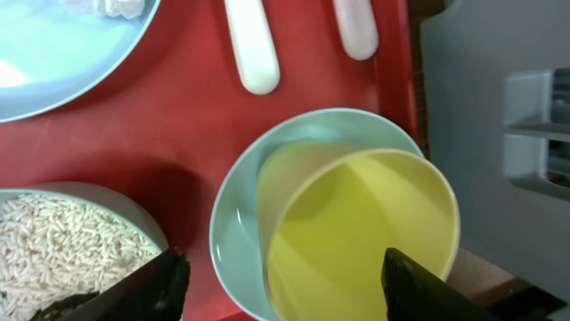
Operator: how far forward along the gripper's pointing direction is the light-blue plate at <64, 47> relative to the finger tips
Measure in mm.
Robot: 74
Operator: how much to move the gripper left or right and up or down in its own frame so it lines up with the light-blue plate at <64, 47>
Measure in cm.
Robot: left by 10.4, up by 6.1
